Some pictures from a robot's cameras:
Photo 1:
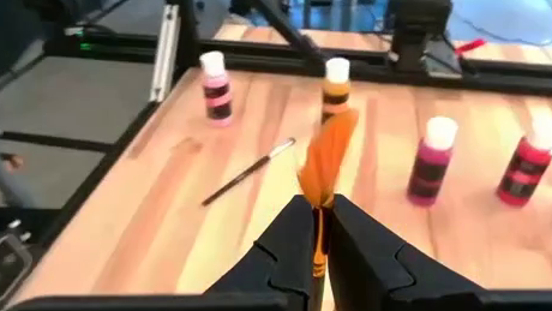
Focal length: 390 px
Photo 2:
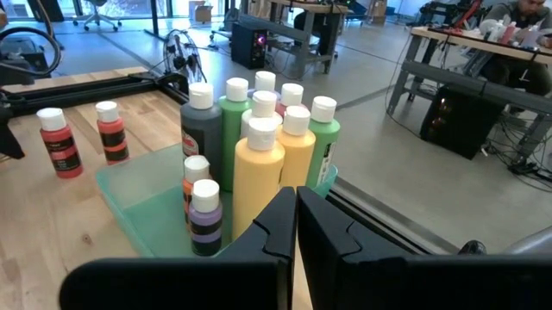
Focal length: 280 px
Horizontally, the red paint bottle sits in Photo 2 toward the left.
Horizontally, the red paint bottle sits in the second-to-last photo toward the right.
